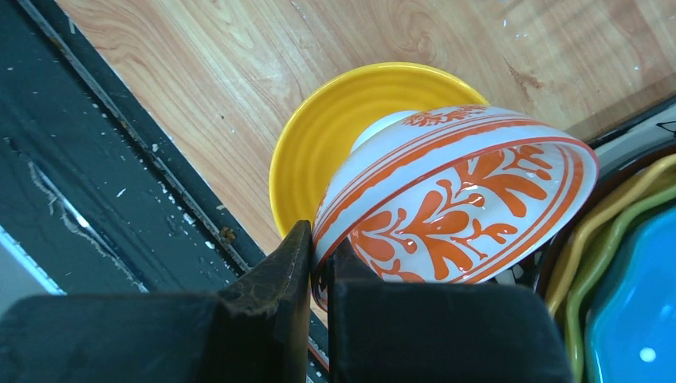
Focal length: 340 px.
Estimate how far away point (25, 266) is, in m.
0.251
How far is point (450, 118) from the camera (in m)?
0.110
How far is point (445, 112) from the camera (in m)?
0.115
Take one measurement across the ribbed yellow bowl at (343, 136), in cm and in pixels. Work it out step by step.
Actual size ~ 10.3 cm
Edges: (268, 188), (440, 70)
Size in pixels = sqrt((440 - 268)**2 + (188 - 70)**2) = 209 px
